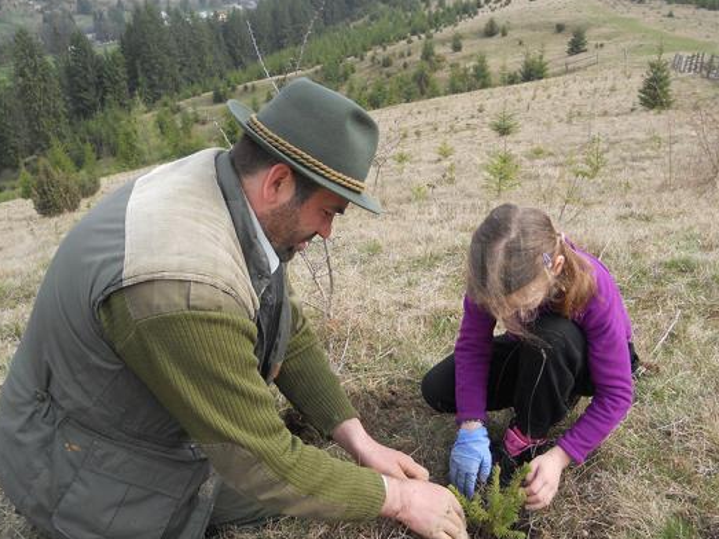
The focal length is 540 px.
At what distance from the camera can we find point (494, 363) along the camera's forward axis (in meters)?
2.42

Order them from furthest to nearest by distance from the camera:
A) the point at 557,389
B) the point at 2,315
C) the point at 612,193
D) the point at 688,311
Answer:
1. the point at 612,193
2. the point at 2,315
3. the point at 688,311
4. the point at 557,389

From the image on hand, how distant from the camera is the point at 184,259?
50.3 inches

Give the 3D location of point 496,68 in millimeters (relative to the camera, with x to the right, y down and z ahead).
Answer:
(11219, -16470, 43954)

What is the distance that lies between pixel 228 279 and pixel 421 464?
1445mm

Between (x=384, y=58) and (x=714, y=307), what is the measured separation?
54215mm

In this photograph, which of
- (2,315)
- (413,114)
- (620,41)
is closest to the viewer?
(2,315)

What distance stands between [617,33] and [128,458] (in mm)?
53783

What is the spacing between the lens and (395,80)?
140 ft

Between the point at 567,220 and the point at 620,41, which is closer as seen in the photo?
the point at 567,220

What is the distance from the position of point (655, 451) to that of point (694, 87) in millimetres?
24068

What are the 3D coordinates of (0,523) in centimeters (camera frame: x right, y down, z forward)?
(-134, 95, 202)

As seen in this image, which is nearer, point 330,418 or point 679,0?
point 330,418

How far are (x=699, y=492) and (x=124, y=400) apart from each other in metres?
1.98

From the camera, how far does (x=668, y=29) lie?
46021 millimetres

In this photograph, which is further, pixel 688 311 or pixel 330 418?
pixel 688 311

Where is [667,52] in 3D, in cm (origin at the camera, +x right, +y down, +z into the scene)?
(1965, -1385, 3463)

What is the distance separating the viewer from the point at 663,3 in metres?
60.5

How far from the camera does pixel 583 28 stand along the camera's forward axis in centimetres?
4991

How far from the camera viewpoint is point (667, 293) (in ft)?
11.6

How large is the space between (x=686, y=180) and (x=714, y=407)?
22.1 feet

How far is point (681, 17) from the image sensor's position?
2056 inches

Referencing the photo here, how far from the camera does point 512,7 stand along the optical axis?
63.1 meters
